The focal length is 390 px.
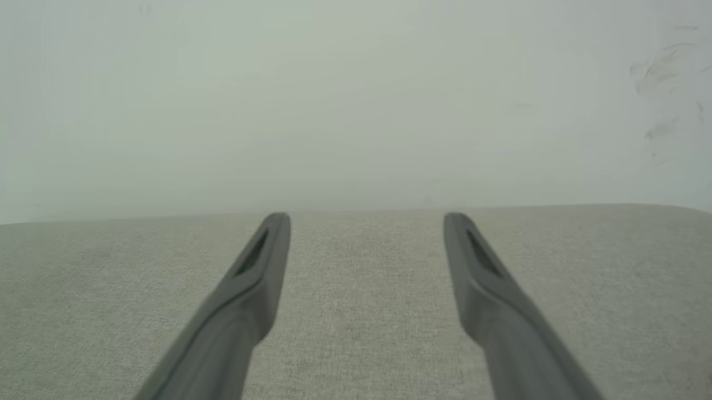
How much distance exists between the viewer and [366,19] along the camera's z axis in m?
0.542

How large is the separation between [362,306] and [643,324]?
8.03 inches

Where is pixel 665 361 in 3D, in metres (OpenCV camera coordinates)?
(0.200, 0.105, 0.242)

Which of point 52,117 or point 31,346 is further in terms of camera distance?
point 52,117

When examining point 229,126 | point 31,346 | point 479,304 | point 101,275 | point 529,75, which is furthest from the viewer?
point 229,126

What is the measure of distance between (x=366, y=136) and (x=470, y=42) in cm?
20.0

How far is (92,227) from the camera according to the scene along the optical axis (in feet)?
1.685

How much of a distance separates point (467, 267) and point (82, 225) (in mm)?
607

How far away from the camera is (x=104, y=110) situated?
0.655 meters

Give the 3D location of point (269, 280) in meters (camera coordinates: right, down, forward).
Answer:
(-0.019, 0.018, 0.086)

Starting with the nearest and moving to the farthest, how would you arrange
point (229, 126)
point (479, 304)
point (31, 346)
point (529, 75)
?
1. point (479, 304)
2. point (31, 346)
3. point (529, 75)
4. point (229, 126)

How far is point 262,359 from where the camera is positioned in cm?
27.2

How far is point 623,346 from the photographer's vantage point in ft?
0.835

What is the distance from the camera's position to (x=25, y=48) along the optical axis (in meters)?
0.623

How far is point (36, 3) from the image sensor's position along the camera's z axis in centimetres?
58.8

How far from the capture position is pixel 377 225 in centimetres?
43.5

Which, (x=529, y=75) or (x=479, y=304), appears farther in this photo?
(x=529, y=75)

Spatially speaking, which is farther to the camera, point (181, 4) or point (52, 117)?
point (52, 117)

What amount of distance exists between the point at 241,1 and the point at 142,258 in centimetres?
37.5

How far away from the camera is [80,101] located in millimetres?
654

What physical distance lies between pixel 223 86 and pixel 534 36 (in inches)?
18.06

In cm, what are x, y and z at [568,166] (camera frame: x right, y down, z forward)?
(33.1, -5.2, 60.0)

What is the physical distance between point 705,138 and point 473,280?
2.276ft
